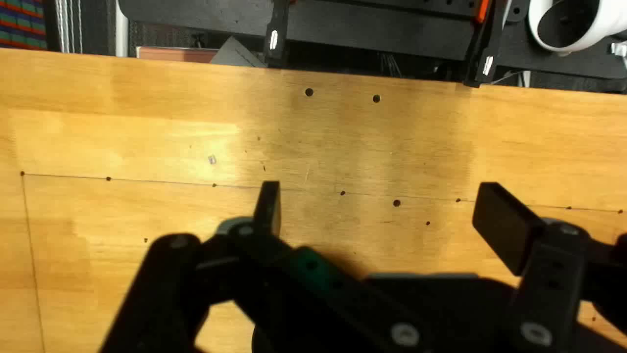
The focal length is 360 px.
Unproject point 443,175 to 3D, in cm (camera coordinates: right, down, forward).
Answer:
(17.3, -0.2, 48.0)

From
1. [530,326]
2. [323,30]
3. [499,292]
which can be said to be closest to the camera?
[530,326]

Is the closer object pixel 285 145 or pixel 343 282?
pixel 343 282

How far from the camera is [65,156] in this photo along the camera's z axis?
1.560ft

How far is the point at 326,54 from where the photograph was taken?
47.8 centimetres

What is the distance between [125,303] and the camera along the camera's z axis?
0.08m

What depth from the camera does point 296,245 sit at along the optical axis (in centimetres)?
49.2

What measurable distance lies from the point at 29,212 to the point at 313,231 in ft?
1.26

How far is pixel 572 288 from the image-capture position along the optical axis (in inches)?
3.26

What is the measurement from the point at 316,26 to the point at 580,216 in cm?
43.5

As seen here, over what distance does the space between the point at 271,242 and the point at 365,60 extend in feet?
1.38

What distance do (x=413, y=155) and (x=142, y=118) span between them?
0.36 meters

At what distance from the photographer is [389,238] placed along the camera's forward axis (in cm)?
49.1

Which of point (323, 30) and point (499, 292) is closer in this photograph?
point (499, 292)

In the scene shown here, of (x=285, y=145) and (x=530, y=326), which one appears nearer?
(x=530, y=326)

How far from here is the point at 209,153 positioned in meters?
0.47

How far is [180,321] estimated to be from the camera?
78mm

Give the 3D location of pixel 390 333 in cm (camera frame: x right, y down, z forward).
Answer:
(1.4, 2.9, 6.7)

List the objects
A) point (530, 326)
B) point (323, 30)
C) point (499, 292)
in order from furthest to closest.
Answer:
point (323, 30) → point (499, 292) → point (530, 326)

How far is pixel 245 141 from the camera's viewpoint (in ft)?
1.55

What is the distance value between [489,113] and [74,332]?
2.112 feet

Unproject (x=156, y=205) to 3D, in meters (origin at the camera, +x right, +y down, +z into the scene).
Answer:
(-0.211, 0.038, 0.484)

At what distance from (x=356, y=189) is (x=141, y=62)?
0.32m
